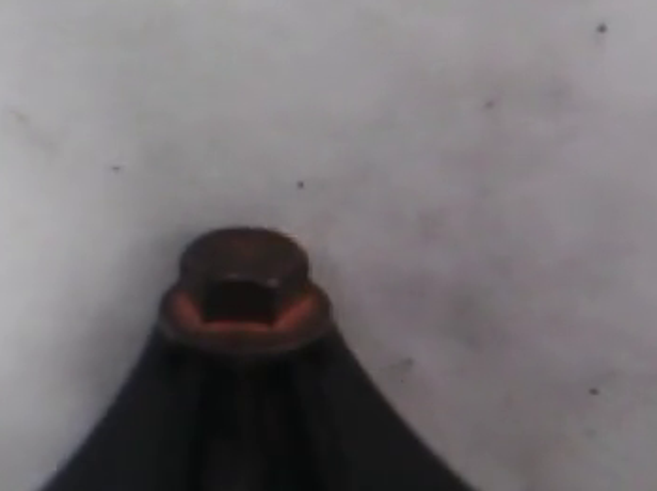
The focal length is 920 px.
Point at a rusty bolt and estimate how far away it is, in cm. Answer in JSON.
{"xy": [243, 300], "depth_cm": 10.5}
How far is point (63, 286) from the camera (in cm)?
11.7
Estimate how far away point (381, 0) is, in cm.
11.1
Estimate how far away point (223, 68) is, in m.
0.11
